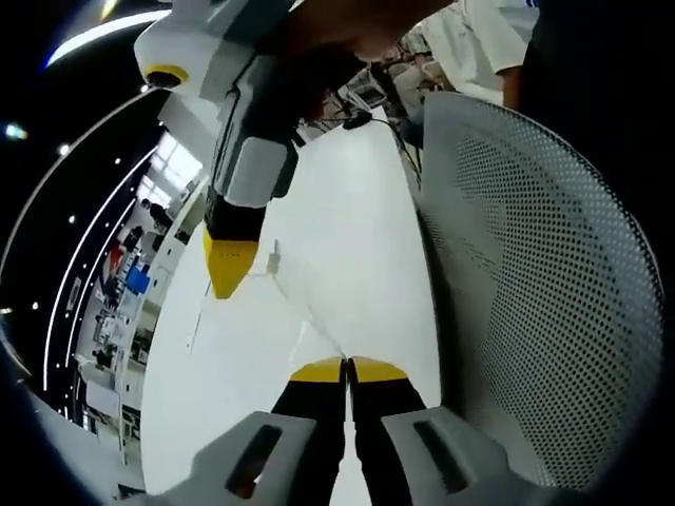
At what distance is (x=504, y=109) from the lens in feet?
0.317

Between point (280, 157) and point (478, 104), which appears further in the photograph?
point (478, 104)

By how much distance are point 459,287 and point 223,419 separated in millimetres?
430

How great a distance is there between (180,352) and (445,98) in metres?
0.788

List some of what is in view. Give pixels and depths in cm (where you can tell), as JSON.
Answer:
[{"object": "mesh chair", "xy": [527, 274]}, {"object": "white tabletop", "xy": [348, 221], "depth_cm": 36.9}, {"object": "faint clear bag", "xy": [301, 306]}]

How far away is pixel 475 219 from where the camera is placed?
6.70 inches

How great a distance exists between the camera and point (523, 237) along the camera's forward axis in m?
0.114

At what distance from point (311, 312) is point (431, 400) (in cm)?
19.8

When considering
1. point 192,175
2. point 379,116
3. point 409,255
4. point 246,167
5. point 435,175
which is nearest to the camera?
point 246,167

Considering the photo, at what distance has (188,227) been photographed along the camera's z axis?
118.63 inches

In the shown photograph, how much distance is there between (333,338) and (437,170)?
0.231 meters

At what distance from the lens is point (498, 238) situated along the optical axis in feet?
0.469

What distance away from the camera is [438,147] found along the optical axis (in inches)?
7.72

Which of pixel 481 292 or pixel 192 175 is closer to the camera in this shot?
pixel 481 292

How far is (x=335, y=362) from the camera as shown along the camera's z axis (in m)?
0.102

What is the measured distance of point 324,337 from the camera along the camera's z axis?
0.271 meters

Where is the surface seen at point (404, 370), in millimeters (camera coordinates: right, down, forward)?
(61, 117, 198)

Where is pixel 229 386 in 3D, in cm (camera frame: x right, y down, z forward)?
(-20.4, 23.6, 31.0)
